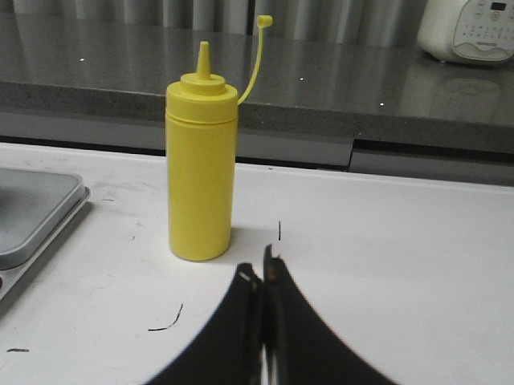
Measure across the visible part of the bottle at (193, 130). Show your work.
Actual span ≈ 6.2 cm
Edges: (165, 125), (236, 139)
Span in pixels = sqrt((236 - 165)^2 + (139 - 125)^2) = 72 px
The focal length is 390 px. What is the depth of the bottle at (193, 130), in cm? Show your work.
Depth = focal length * actual span / span in pixels = 390 * 6.2 / 72 = 33.6 cm
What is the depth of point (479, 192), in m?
0.571
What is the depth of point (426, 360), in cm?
30.8
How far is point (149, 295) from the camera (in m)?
0.348
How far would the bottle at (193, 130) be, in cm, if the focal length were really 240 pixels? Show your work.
Depth = focal length * actual span / span in pixels = 240 * 6.2 / 72 = 20.7 cm
